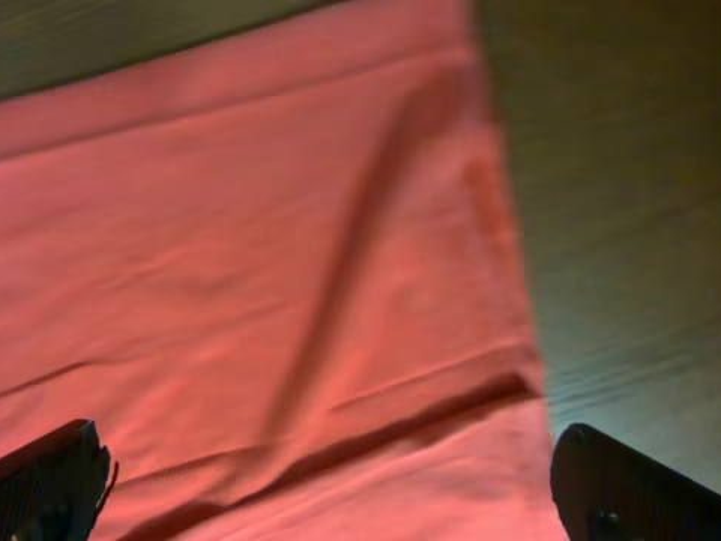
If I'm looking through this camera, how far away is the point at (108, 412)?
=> It's roughly 22.8 centimeters from the lens.
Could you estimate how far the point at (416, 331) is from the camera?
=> I'd say 25.1 centimeters.
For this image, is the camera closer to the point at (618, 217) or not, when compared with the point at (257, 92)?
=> no
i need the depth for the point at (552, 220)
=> Depth: 25.9 centimeters.
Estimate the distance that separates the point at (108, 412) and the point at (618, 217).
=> About 27.8 centimeters, straight-line.
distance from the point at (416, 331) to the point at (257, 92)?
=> Best guess: 14.0 centimeters.
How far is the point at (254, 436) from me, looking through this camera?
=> 24.2 centimeters from the camera.
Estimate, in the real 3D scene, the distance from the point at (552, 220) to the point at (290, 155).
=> The distance is about 13.8 centimeters.
